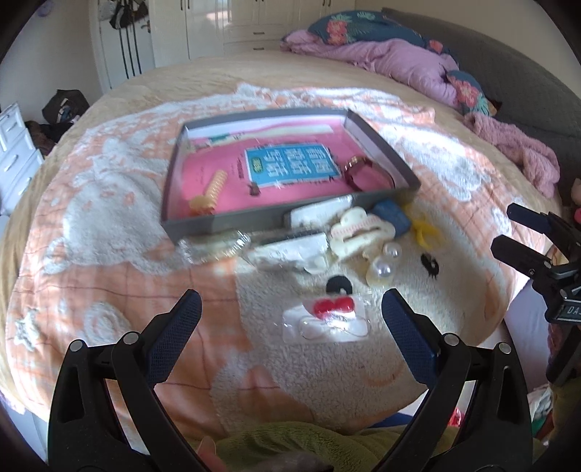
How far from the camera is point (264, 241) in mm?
193

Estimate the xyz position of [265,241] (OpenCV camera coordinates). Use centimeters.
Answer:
(-2.1, 0.9, 19.3)

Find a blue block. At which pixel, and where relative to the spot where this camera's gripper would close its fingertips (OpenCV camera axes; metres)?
(392, 214), offset (0.113, -0.053, 0.098)

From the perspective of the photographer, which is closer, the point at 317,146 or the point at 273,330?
the point at 273,330

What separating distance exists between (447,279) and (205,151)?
0.373m

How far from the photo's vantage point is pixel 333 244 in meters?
0.199

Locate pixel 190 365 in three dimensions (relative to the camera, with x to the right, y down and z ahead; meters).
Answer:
(-0.079, 0.106, 0.141)

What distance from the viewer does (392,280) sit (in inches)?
7.86

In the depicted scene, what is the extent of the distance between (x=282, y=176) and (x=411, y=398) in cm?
28.8

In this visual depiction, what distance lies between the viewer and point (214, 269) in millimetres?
198

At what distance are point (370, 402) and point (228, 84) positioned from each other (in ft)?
2.641

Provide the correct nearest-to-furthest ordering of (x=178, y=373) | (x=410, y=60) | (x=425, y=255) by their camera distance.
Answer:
(x=178, y=373), (x=425, y=255), (x=410, y=60)

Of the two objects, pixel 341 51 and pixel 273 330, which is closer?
pixel 273 330

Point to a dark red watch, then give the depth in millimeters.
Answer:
[363,171], 279 millimeters

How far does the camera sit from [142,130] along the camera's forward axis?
0.380m

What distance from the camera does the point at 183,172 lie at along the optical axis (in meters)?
0.286

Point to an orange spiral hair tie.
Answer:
(211, 192)

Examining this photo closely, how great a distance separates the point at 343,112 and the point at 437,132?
0.250 metres

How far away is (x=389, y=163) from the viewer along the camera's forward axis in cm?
29.9

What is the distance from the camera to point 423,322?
0.072 metres

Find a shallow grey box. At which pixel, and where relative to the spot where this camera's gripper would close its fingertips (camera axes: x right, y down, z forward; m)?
(254, 219), offset (-0.034, -0.047, 0.082)
